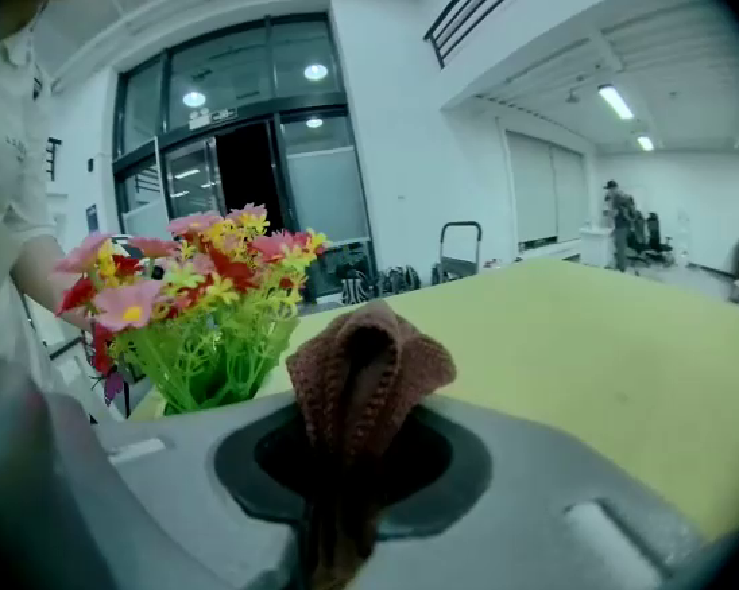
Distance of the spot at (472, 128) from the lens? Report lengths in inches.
86.8 inches
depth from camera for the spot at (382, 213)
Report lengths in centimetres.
231.7 centimetres
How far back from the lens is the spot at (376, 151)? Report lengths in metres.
2.072 metres
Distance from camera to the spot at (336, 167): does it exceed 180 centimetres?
Yes
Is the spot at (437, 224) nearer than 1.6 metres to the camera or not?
No
